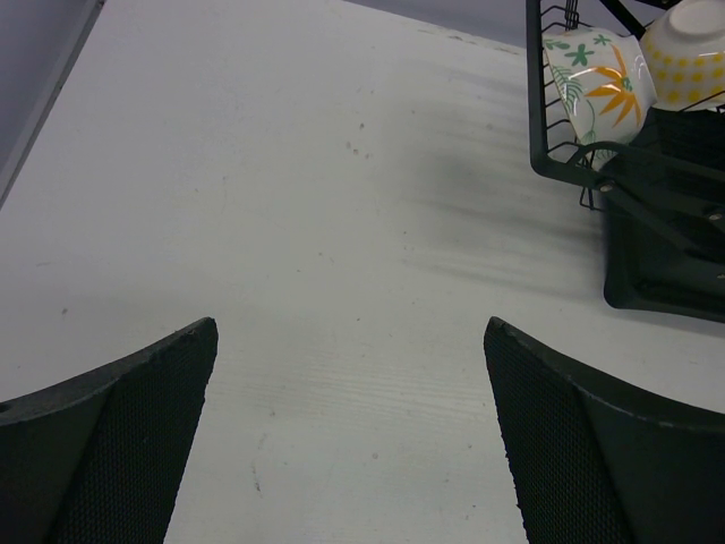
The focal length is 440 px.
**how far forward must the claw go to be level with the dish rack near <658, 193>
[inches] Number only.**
6.9

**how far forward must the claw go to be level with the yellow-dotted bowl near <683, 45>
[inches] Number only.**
12.8

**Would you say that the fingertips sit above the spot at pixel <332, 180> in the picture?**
no

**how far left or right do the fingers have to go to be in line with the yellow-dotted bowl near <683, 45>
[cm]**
28.8 right

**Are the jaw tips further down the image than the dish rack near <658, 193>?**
yes

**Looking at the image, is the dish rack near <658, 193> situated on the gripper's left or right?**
right

